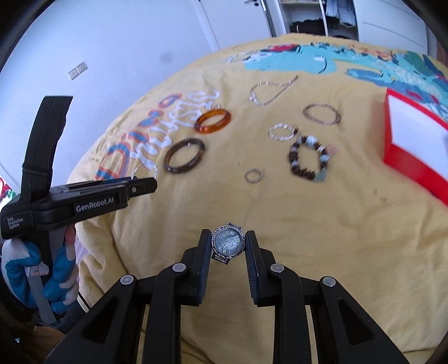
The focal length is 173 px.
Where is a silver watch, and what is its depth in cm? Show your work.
Location: (228, 243)
Edges: (228, 222), (228, 263)
Size in the image = 263 - 222 = 41 px
Actual size ≈ 3.1 cm
Depth = focal length * actual size / size in the image = 173 * 3.1 / 41 = 13.1 cm
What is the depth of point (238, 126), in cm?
28.5
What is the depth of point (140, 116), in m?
0.489
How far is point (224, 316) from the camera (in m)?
0.131
